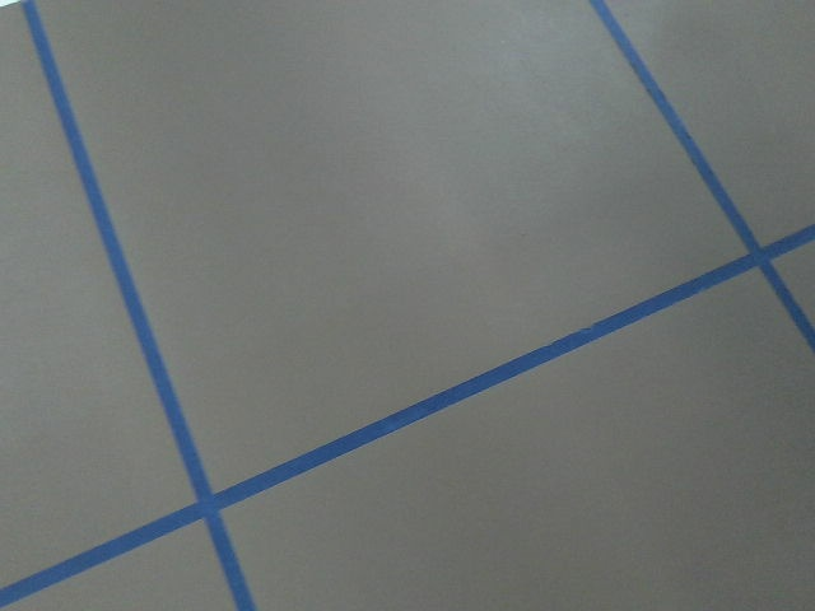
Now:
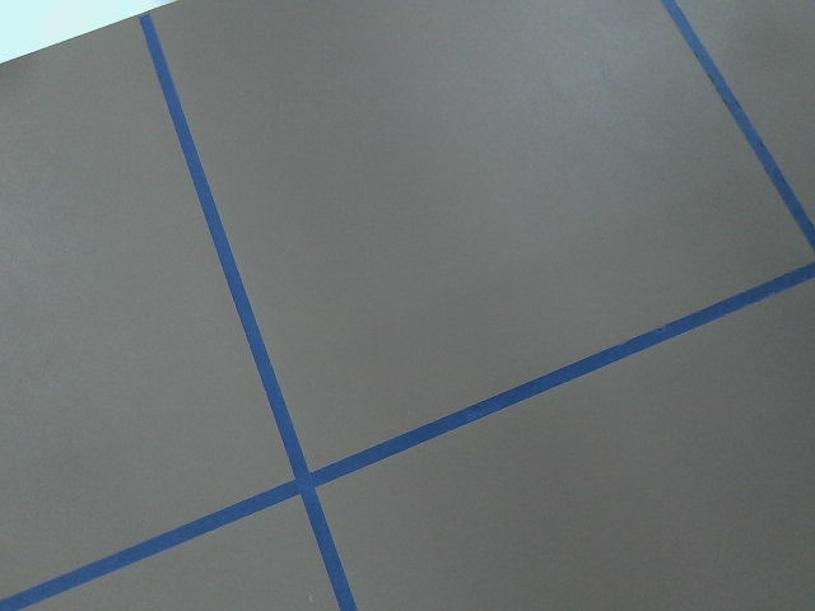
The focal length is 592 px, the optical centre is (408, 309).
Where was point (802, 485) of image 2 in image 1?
[735, 486]
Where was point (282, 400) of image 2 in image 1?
[183, 416]
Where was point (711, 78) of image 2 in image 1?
[634, 67]
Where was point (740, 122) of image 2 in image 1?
[665, 112]
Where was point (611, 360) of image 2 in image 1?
[536, 362]
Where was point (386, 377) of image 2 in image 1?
[297, 387]
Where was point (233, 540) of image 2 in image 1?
[129, 572]
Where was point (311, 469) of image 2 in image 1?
[215, 490]
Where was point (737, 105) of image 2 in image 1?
[662, 94]
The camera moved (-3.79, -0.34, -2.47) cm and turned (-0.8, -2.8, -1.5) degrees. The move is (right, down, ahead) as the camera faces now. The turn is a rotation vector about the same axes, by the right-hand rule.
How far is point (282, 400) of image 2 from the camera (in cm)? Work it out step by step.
Same point in image 1: (183, 416)
Lens distortion: small
Without the rotation = (183, 416) rotated by (0.8, 2.8, 1.5) degrees = (213, 400)
Shift in x = 213 - 282 = -69 px
Pixels from centre = 213 - 408 = -195 px
Depth = (focal length · move right - pixels from centre · move ahead) / shift = (592 · (-3.79) - (-195) · (-2.47)) / (-69) = (-2243.68 - 481.65) / (-69) = -2725.33 / (-69) = 39.5 cm
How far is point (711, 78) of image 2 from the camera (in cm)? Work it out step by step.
Same point in image 1: (634, 67)
Lens distortion: small
Without the rotation = (634, 67) rotated by (0.8, 2.8, 1.5) degrees = (676, 59)
Shift in x = 676 - 711 = -35 px
Pixels from centre = 676 - 408 = 268 px
Depth = (focal length · move right - pixels from centre · move ahead) / shift = (592 · (-3.79) - 268 · (-2.47)) / (-35) = (-2243.68 - (-661.96)) / (-35) = -1581.72 / (-35) = 45.2 cm
